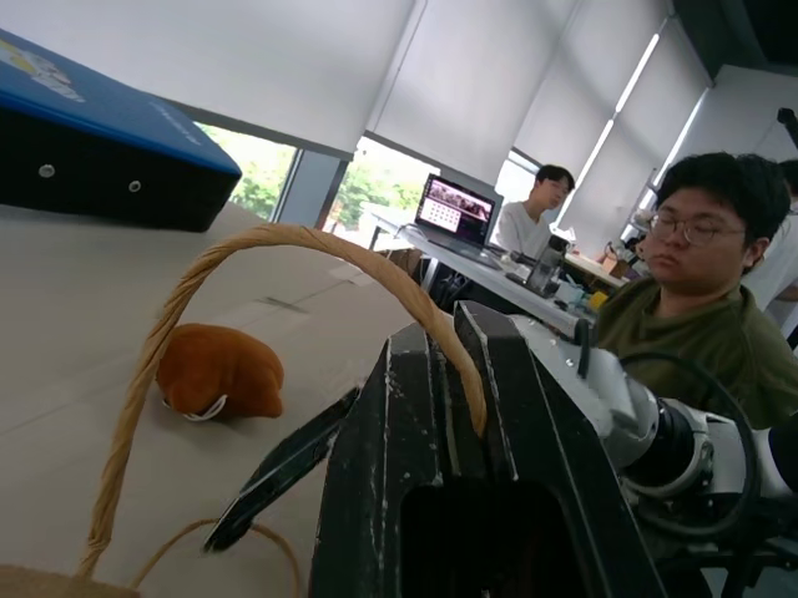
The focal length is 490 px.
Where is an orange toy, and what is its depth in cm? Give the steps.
Pixel: (217, 370)
Opposite edges: (220, 327), (220, 414)
Size in pixels = 414 − 327 = 87 px
Physical size ≈ 6.0 cm
Depth = focal length × physical size / size in pixels = 490 × 6.0 / 87 = 33.8 cm
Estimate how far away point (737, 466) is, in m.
0.30
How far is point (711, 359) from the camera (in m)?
0.84
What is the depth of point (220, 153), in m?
0.62
